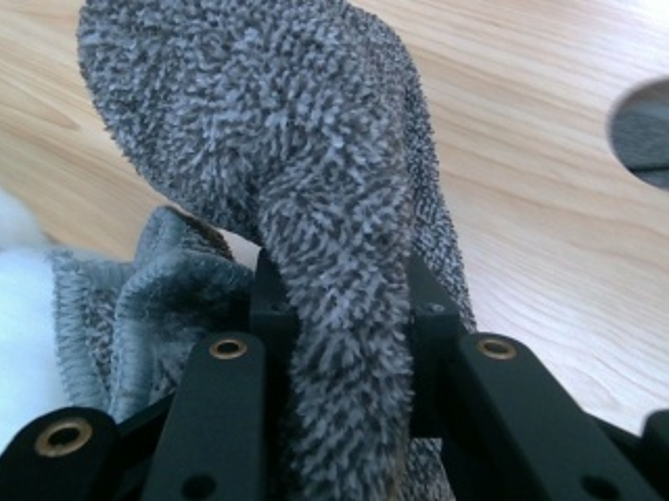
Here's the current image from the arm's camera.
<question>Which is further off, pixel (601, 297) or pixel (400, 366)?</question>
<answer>pixel (601, 297)</answer>
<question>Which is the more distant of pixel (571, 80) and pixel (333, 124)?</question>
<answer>pixel (571, 80)</answer>
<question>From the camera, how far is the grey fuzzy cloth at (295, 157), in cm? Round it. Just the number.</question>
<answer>8</answer>
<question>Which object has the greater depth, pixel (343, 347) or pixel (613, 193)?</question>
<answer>pixel (613, 193)</answer>
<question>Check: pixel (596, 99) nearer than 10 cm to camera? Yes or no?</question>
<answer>no</answer>
